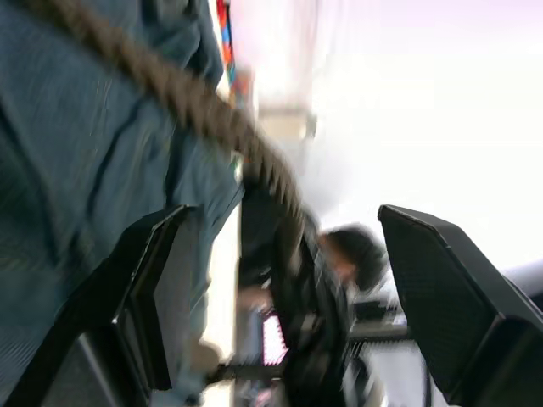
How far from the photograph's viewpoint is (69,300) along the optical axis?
5.9 centimetres

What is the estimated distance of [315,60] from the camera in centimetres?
73.1

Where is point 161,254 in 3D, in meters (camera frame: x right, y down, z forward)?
(-0.022, 0.011, 0.068)

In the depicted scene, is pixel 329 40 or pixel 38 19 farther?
pixel 329 40

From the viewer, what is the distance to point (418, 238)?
8.0 centimetres

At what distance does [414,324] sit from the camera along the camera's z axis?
8.2 centimetres

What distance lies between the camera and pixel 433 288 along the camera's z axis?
72 mm

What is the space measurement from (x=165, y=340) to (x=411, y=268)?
0.195 feet

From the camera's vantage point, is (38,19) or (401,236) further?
(401,236)

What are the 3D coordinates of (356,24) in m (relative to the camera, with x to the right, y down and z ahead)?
(0.169, -0.355, 0.662)

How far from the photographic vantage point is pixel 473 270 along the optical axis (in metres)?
0.062

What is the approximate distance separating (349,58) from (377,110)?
0.566 ft

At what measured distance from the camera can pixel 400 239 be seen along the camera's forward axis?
0.090 m

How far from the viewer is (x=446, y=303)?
2.65 inches

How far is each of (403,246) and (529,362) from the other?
1.48 inches

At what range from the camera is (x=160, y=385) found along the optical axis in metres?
0.069

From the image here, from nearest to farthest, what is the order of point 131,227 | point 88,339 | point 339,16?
point 88,339 < point 131,227 < point 339,16

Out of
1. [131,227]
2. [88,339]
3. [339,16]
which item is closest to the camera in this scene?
[88,339]

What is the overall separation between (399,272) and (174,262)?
2.34 inches

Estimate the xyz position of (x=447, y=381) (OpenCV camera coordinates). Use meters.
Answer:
(0.036, 0.036, 0.068)

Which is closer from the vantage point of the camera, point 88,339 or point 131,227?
point 88,339
